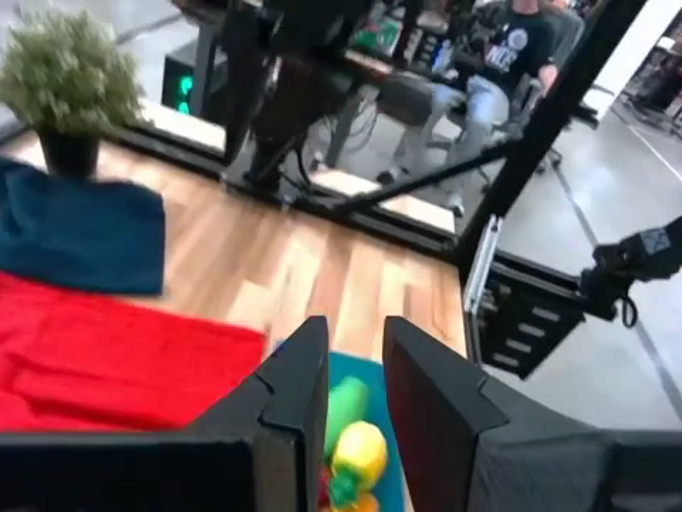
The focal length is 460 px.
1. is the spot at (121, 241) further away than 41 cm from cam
Yes
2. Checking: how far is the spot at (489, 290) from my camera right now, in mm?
About 807 mm
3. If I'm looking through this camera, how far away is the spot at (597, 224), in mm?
About 3429 mm
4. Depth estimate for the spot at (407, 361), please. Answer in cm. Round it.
About 8 cm
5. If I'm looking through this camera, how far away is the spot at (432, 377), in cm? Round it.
About 7 cm
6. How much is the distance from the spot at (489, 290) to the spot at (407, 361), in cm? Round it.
About 76 cm
